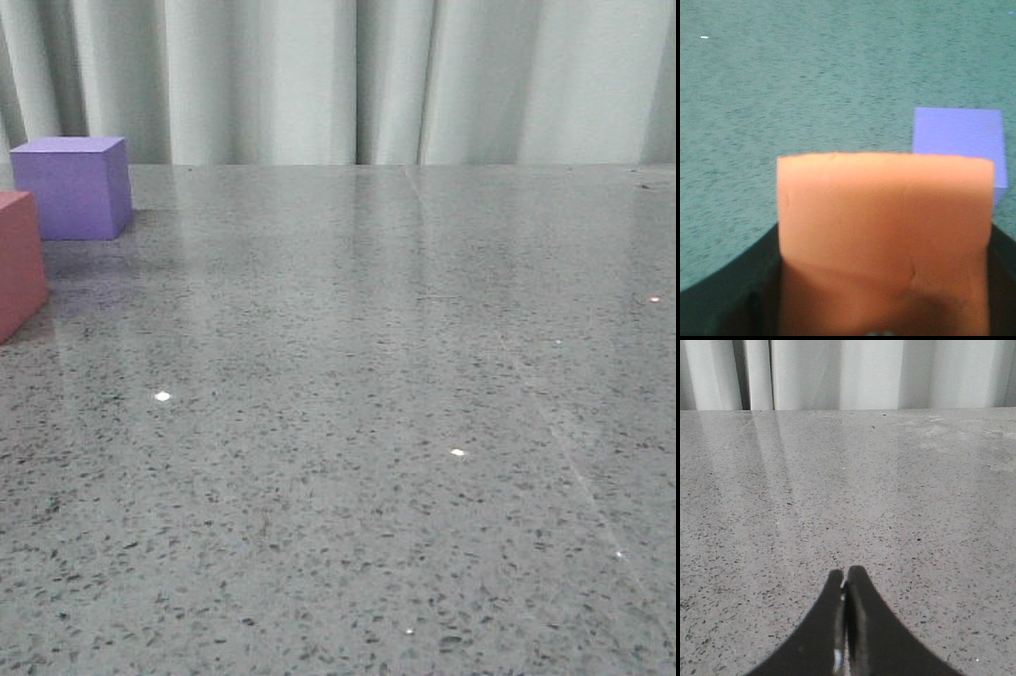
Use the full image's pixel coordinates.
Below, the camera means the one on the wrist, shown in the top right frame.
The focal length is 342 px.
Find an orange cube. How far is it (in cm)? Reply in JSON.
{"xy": [884, 223], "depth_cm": 8.4}
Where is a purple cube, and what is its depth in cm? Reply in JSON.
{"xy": [960, 145], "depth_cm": 23.2}
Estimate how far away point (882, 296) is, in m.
0.085
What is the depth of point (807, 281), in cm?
8.5
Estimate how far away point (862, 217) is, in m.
0.084
